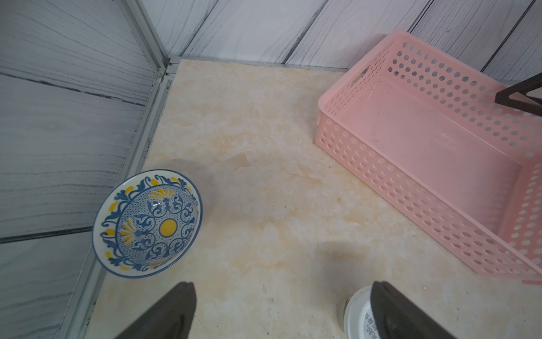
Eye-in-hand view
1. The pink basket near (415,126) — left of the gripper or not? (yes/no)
no
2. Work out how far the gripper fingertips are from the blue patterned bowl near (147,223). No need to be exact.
24 cm
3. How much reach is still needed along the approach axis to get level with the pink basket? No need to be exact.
30 cm
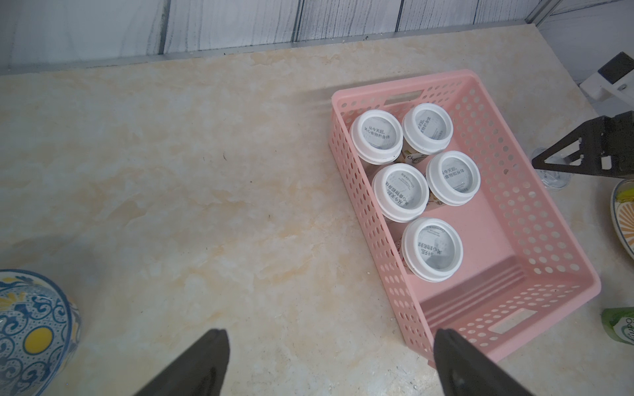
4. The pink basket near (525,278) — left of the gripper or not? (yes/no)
no
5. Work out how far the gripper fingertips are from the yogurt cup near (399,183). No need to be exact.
22 cm
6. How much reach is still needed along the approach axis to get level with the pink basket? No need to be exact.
20 cm
